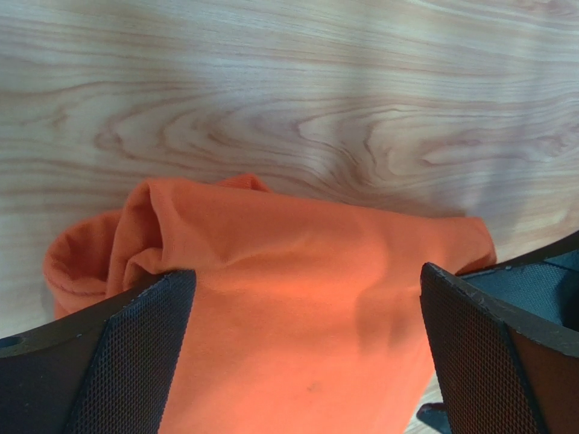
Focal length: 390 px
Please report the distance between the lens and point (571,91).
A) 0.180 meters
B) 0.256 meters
B)
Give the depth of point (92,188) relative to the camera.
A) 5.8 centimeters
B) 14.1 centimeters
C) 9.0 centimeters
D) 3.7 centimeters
B)
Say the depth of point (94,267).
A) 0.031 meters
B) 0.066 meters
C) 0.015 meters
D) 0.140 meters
D)
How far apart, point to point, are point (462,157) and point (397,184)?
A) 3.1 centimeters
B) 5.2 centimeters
B)
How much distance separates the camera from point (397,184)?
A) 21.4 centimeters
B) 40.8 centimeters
A)
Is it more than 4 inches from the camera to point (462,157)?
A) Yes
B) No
A)
